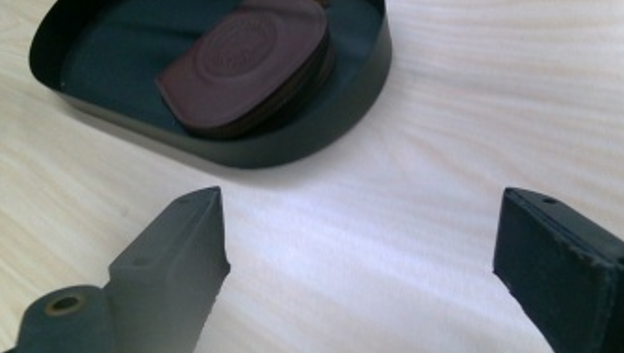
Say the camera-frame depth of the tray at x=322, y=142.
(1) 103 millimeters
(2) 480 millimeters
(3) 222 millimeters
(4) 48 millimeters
(3) 222 millimeters
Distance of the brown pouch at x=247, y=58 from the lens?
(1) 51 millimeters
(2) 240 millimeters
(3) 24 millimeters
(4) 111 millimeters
(2) 240 millimeters
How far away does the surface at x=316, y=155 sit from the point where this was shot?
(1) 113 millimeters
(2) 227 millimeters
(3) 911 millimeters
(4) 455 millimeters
(2) 227 millimeters
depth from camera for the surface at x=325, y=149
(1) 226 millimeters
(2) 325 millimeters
(1) 226 millimeters
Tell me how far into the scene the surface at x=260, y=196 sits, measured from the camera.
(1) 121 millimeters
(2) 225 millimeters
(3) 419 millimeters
(2) 225 millimeters
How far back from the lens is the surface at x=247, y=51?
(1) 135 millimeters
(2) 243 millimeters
(2) 243 millimeters
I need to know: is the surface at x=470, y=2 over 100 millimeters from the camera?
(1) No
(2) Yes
(2) Yes
